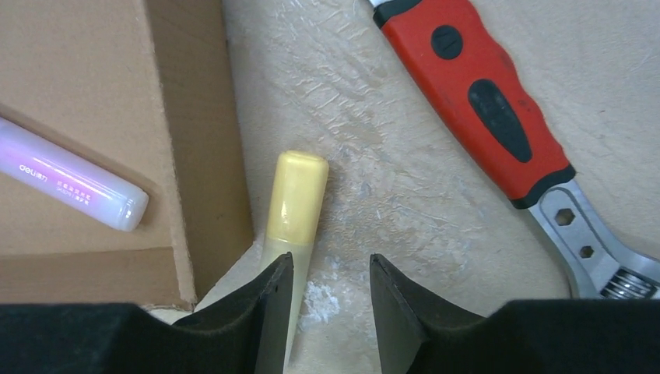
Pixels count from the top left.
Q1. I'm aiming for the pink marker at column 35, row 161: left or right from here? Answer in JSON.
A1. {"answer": "left"}

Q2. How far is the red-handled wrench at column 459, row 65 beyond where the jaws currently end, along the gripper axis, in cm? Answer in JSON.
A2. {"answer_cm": 5.0}

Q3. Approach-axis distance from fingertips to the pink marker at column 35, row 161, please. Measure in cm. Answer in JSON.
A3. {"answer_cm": 3.4}

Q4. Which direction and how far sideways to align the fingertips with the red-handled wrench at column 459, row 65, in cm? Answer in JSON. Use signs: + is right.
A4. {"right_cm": 5.3}

